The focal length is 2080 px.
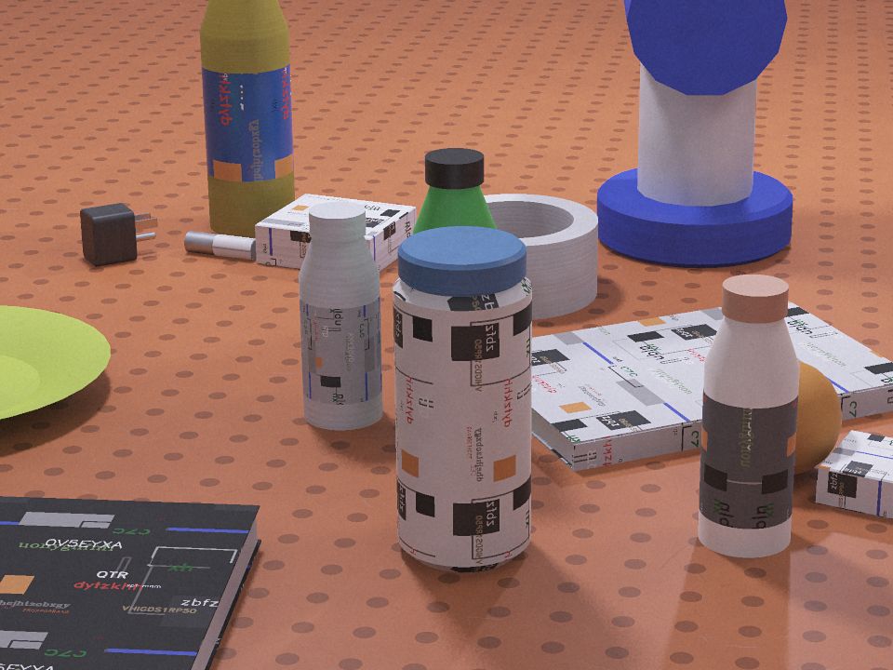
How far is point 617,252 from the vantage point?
1.384m

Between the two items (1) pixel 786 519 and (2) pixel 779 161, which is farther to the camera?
(2) pixel 779 161

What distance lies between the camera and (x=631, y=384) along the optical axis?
1.131 metres

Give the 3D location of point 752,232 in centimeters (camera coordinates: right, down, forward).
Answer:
(19.9, -6.7, 135.1)

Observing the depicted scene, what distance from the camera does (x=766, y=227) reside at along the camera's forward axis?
135.7cm

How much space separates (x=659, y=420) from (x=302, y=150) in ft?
2.018

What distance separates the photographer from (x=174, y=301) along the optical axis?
1.308m

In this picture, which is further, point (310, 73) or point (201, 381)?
point (310, 73)

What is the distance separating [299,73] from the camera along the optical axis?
1.860 meters

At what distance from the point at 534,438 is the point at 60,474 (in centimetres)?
24.8

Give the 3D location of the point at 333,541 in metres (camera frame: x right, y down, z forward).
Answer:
(-0.054, 0.099, 0.994)

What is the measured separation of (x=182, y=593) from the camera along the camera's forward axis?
90.6cm

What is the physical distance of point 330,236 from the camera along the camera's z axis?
1084mm

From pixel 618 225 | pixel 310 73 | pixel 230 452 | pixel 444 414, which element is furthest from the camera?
pixel 310 73

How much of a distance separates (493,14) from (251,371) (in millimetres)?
959

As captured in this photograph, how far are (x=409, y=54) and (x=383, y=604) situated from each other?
3.472ft

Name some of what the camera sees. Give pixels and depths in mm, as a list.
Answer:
- plug (113, 234): 1365 mm

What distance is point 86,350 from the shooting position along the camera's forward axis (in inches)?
46.80
